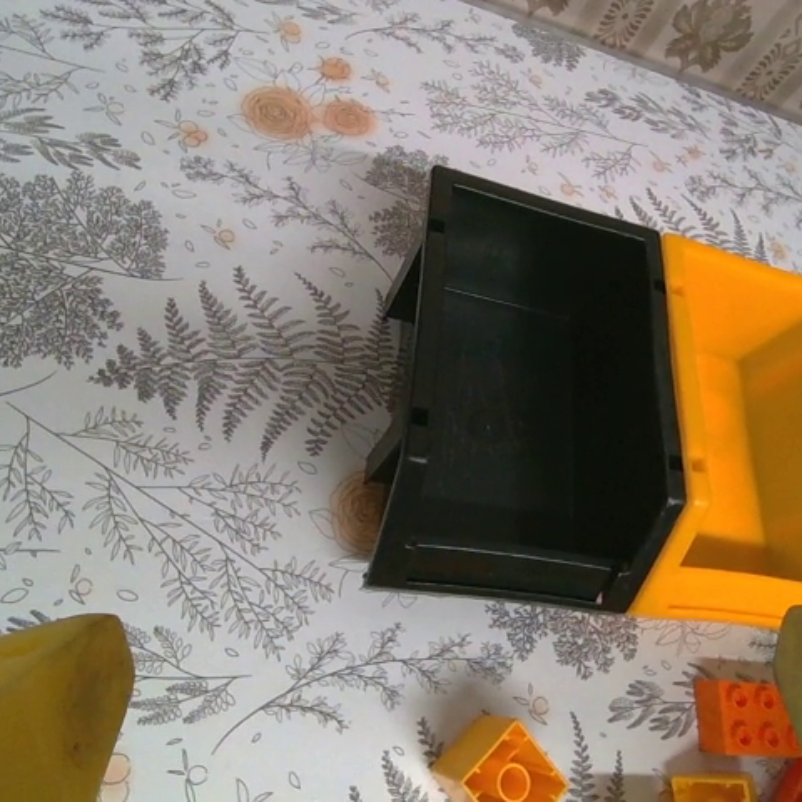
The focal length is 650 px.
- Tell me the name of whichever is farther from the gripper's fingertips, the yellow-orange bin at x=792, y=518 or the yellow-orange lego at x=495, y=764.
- the yellow-orange bin
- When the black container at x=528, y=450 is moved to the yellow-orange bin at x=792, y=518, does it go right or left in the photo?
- right
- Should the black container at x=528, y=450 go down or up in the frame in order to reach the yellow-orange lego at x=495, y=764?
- down
